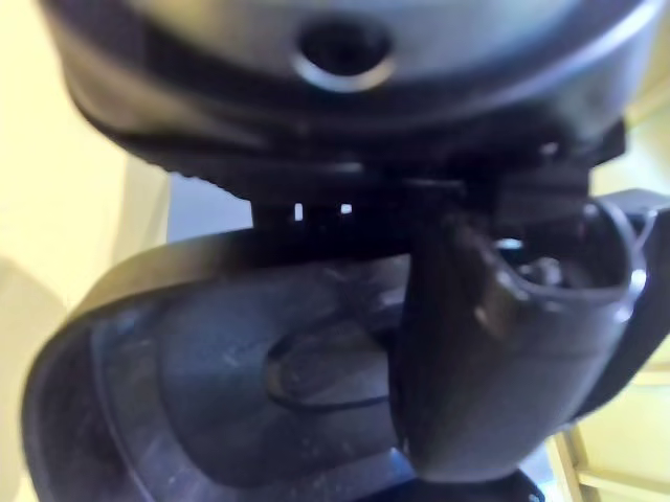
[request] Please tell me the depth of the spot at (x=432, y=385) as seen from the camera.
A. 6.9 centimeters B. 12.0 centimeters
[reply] A. 6.9 centimeters
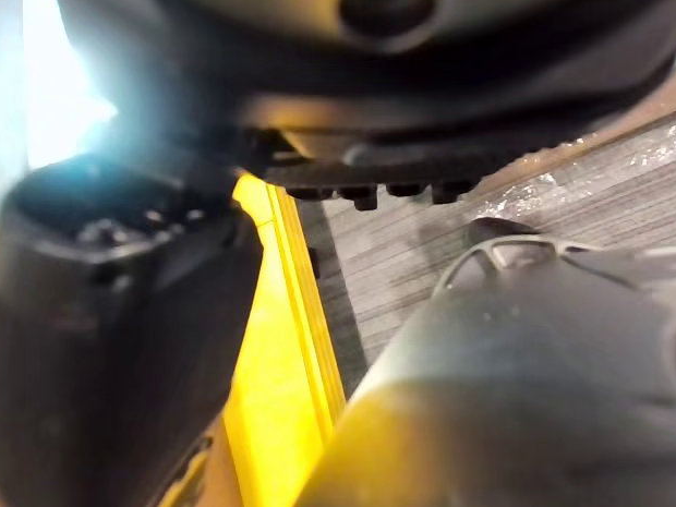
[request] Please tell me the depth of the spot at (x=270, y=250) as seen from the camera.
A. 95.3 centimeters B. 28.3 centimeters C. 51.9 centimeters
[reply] C. 51.9 centimeters
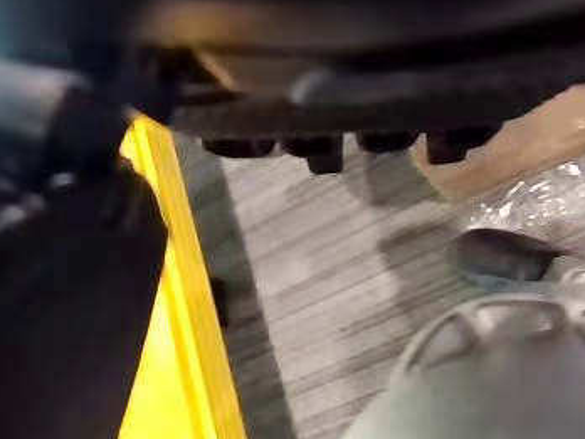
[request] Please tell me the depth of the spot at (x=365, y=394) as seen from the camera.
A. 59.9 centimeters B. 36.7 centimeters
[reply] A. 59.9 centimeters
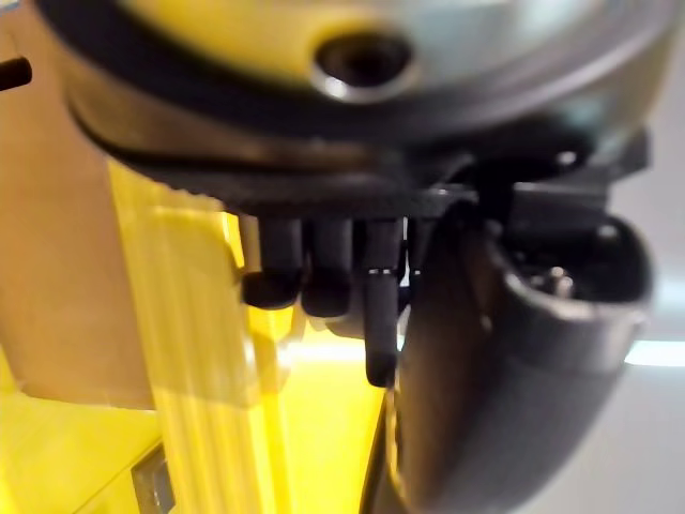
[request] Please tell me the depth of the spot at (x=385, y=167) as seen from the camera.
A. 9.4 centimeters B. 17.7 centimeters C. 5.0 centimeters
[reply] C. 5.0 centimeters
